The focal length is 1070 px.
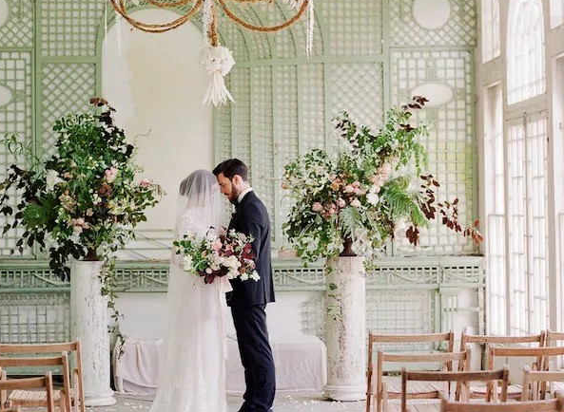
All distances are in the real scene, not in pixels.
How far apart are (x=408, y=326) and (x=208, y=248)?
12.0ft

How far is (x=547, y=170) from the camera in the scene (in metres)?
8.46

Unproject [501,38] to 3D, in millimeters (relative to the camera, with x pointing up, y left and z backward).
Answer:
(1532, -2004, -9783)

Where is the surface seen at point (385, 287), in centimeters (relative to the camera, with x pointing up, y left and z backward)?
(-78, -99, -1029)

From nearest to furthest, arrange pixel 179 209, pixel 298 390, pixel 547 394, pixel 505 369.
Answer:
1. pixel 505 369
2. pixel 547 394
3. pixel 179 209
4. pixel 298 390

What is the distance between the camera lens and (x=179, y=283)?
7.54 meters

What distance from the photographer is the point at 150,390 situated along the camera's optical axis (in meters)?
9.17

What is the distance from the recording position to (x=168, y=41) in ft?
34.8

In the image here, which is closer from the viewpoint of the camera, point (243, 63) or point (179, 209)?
point (179, 209)

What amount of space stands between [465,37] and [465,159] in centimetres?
122

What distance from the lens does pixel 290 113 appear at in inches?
416

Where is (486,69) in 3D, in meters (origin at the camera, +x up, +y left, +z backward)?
(1.32, -1.97, -10.33)

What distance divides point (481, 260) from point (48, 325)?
4.16m

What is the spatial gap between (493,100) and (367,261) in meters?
2.36

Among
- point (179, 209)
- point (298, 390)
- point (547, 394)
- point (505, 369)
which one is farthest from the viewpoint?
point (298, 390)

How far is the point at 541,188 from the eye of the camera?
8.89 meters

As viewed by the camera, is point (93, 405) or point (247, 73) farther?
point (247, 73)

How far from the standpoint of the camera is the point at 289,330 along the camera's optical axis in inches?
402

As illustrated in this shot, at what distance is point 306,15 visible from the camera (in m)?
10.5

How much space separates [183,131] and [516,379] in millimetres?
4005

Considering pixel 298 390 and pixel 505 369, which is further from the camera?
pixel 298 390

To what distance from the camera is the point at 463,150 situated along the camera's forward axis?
10.6 meters

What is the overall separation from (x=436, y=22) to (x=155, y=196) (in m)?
3.26
